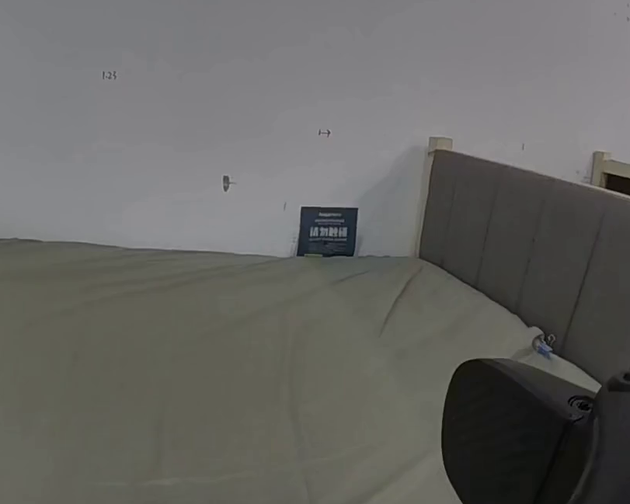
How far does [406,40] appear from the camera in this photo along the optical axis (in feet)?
3.965

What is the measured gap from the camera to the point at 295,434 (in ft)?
1.838

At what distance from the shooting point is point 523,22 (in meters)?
1.302

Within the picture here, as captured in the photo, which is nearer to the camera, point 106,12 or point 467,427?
point 467,427

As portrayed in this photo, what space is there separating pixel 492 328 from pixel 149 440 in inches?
24.56

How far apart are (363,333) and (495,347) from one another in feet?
0.795

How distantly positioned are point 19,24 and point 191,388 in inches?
41.59

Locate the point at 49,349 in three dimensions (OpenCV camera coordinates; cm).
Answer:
(-40.2, 17.4, 60.4)

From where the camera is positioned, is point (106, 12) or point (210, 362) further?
point (106, 12)

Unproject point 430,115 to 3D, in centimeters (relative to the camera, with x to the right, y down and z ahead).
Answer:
(37.0, -39.9, 130.4)

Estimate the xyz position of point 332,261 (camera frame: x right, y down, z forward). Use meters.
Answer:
(0.050, 0.026, 1.221)

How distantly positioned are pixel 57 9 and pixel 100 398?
1013 millimetres

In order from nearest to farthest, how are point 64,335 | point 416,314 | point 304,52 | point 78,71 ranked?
point 64,335 → point 416,314 → point 78,71 → point 304,52

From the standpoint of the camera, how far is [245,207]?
1.241 m

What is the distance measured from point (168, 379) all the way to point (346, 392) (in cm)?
26.1

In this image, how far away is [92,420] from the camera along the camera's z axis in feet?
1.637

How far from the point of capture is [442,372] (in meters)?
0.707

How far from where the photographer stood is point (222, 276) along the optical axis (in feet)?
3.327

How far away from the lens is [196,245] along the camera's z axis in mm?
1239

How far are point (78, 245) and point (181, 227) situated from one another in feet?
0.973

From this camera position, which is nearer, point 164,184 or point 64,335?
point 64,335

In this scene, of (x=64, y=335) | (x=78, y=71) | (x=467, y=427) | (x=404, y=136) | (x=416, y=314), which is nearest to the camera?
(x=467, y=427)

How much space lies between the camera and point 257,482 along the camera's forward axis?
1.554 ft
